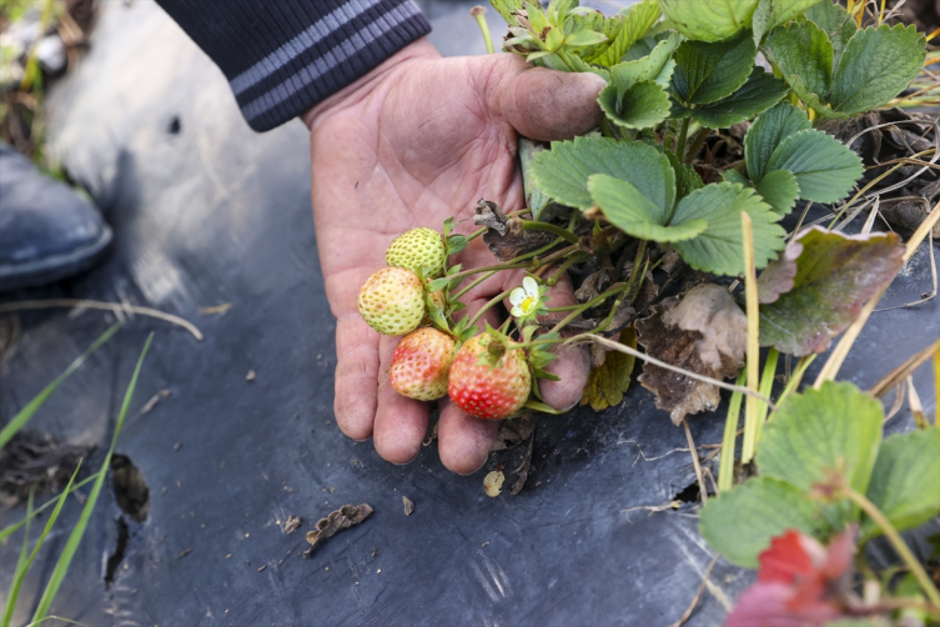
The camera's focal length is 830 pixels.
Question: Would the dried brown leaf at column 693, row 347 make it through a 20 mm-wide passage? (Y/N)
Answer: N

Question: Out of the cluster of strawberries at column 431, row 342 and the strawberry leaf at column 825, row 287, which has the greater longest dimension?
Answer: cluster of strawberries

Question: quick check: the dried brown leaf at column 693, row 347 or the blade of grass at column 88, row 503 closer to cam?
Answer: dried brown leaf

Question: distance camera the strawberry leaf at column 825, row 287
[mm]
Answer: 339

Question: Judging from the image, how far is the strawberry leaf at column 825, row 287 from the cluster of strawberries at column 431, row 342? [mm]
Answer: 169

